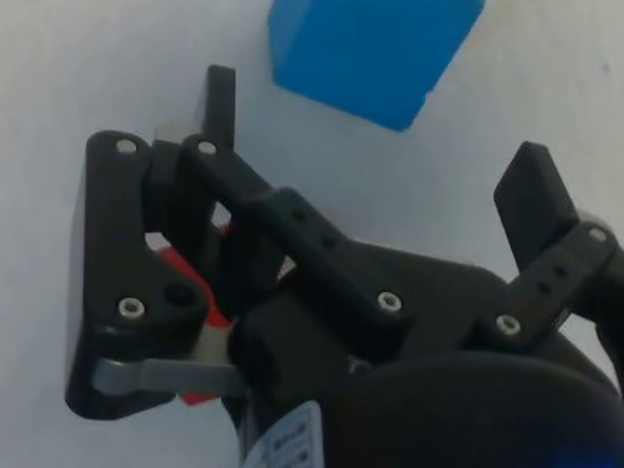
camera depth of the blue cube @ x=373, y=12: 10 inches
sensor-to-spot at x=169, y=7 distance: 12 inches
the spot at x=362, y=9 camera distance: 10 inches
